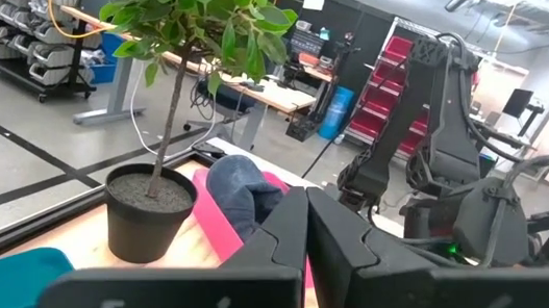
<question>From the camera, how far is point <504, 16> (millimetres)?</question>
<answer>4198 millimetres</answer>
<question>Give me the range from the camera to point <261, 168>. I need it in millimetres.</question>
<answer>859 millimetres</answer>
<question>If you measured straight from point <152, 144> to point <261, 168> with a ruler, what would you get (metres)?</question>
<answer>2.340 metres</answer>
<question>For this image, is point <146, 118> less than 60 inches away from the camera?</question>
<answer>nope</answer>
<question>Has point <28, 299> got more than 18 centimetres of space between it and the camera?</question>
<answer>yep</answer>
